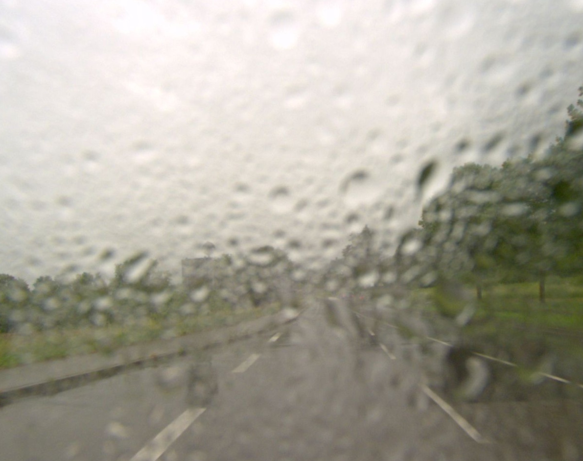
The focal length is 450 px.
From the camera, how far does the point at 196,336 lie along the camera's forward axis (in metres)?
16.2

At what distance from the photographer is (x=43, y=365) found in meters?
10.3

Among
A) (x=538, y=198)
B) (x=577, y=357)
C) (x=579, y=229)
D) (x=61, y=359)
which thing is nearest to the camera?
(x=61, y=359)

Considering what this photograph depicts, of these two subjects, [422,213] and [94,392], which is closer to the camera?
[94,392]

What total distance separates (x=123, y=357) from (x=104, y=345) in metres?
2.94

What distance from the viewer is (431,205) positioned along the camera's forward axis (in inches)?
1557

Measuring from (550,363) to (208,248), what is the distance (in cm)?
2263

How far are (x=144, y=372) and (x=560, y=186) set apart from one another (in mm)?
25242

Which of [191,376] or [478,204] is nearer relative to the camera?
[191,376]

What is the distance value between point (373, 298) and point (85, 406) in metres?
36.9

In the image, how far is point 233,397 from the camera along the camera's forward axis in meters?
6.96

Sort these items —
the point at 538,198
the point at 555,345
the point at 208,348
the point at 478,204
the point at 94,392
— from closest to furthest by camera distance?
the point at 94,392
the point at 208,348
the point at 555,345
the point at 538,198
the point at 478,204

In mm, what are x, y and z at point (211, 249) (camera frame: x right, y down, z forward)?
(-3556, 972, 19934)

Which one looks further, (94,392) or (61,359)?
(61,359)

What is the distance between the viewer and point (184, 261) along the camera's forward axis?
66.1 feet

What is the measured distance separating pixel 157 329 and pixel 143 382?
866 centimetres

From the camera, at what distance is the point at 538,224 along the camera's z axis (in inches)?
1127

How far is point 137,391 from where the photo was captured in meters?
7.98

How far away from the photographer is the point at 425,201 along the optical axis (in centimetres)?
3989

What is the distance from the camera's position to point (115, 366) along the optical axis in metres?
10.2

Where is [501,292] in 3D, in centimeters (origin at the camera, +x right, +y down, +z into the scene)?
(2112, 639, 4408)

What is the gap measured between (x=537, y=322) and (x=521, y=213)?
466 inches

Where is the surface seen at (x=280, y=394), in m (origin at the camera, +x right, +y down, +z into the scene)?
(-0.20, 2.86, 7.40)
